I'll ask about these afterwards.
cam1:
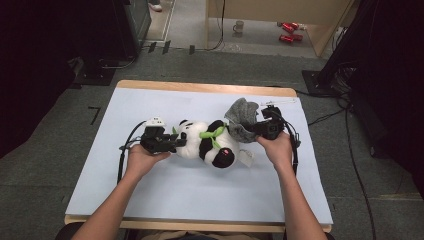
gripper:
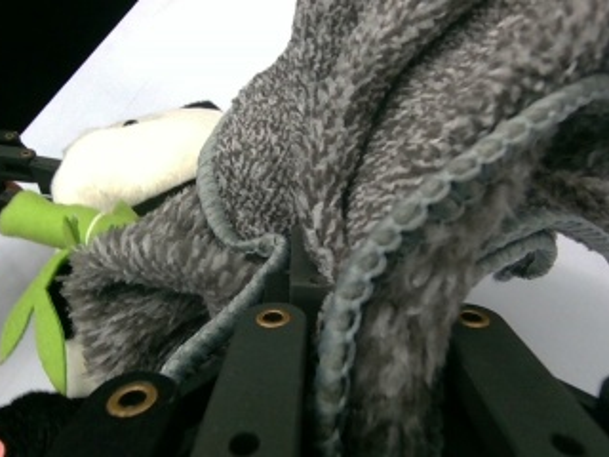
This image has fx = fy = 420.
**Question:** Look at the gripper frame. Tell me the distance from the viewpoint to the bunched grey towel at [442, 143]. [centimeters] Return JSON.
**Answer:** {"result_cm": 6.4}

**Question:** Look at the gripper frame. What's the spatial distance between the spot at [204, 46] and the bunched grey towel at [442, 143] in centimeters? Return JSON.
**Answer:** {"result_cm": 40.6}

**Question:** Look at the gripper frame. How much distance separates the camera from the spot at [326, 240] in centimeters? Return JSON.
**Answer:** {"result_cm": 7.9}

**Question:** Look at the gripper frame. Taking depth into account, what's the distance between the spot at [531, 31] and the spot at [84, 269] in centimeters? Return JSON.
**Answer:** {"result_cm": 13.6}

